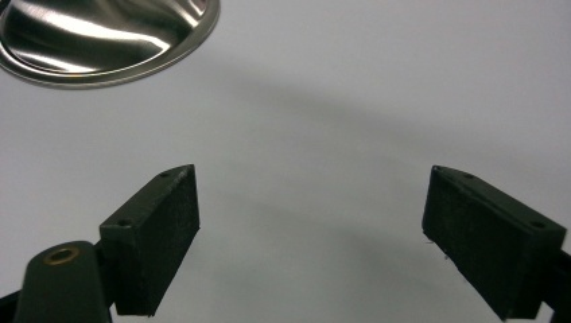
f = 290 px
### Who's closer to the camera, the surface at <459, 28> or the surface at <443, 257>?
surface at <443, 257>

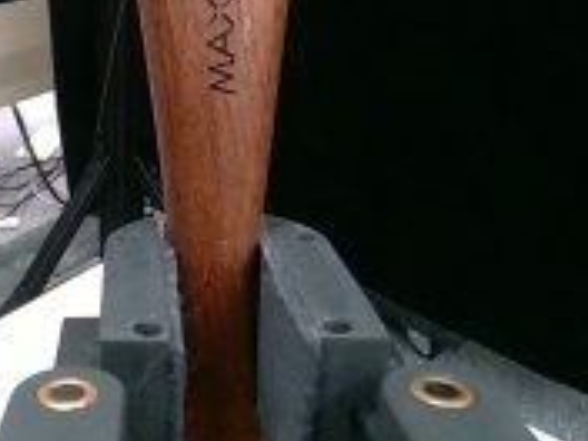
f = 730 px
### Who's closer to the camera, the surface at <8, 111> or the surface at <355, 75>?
surface at <355, 75>

